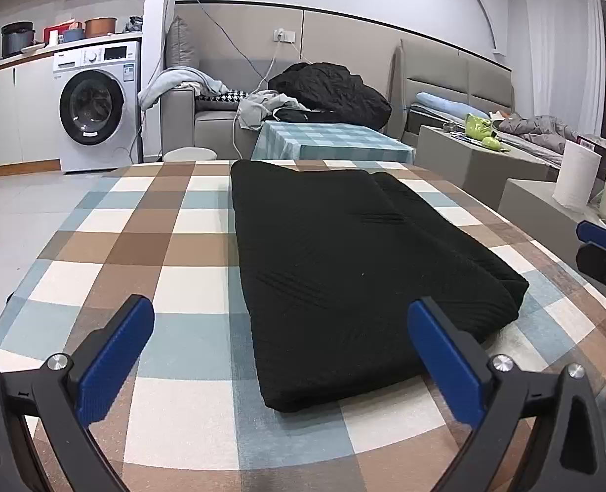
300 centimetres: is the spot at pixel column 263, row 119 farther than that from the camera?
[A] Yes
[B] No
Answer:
[B]
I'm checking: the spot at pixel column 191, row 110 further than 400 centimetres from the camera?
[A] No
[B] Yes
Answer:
[A]
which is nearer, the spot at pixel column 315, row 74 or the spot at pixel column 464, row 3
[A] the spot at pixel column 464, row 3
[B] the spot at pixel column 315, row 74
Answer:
[B]
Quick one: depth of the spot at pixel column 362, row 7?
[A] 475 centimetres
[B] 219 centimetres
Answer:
[B]
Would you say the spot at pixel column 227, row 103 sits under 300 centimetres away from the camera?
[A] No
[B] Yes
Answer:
[B]
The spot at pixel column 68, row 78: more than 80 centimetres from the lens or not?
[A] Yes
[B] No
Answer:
[A]
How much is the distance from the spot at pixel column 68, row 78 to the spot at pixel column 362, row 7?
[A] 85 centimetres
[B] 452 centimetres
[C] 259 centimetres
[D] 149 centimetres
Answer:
[C]
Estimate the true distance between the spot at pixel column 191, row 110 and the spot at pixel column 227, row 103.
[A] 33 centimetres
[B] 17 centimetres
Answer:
[A]
